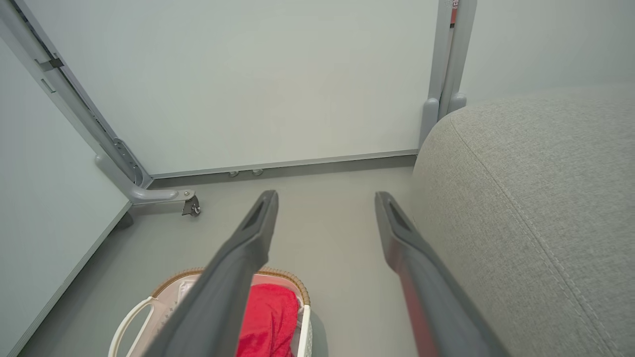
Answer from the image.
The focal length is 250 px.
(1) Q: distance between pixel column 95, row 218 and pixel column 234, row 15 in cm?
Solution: 64.7 centimetres
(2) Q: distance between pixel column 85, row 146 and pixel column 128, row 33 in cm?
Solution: 31.9 centimetres
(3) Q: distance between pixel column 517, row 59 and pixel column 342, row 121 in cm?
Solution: 45.1 centimetres
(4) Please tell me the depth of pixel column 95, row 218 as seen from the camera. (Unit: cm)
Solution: 64.9 centimetres
